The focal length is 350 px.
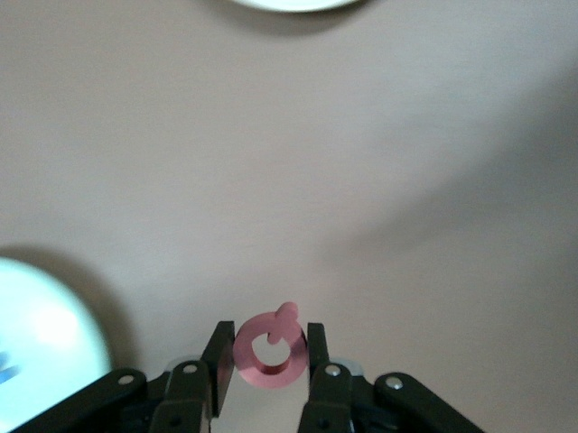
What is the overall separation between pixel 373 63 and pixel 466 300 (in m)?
0.20

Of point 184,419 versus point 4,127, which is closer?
point 184,419

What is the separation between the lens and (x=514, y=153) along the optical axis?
27.5 centimetres

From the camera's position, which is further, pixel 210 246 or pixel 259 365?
pixel 210 246

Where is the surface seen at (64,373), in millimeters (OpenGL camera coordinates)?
(-192, -130, -293)

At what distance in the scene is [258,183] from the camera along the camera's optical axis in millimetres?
284

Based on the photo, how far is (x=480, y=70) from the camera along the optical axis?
272mm

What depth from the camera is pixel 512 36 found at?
27.0 centimetres

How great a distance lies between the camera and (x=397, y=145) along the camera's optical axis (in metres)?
0.28

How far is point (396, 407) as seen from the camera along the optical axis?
0.327 ft

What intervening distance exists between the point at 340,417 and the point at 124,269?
25.5 cm

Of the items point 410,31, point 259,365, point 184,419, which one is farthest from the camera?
point 410,31

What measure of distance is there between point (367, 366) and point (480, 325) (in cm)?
9.9

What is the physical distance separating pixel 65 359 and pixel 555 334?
0.41 metres

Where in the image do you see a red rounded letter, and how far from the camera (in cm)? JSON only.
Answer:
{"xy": [268, 352], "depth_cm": 29.3}

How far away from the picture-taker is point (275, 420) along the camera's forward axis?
0.30 meters

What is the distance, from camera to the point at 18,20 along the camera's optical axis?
28.4 cm

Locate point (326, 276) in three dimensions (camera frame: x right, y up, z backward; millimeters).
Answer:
(28, -46, -287)
